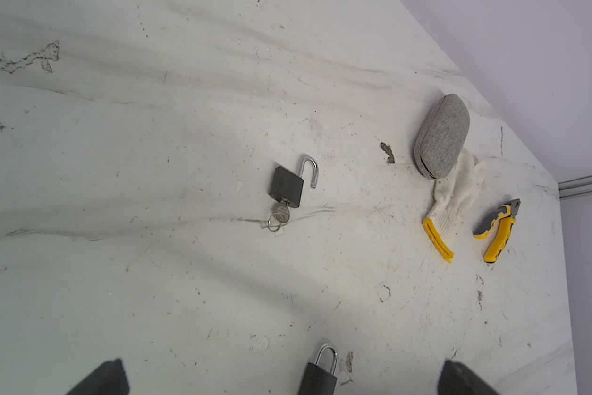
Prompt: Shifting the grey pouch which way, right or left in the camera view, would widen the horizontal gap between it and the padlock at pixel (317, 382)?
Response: Right.

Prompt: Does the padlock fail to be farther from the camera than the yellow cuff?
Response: Yes.

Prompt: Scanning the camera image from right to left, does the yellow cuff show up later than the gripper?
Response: No.

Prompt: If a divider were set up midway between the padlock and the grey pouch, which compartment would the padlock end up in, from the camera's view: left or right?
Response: Left.

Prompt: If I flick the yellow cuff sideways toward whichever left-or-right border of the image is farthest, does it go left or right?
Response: Left.

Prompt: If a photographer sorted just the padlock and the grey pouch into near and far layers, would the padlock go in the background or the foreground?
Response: The foreground.

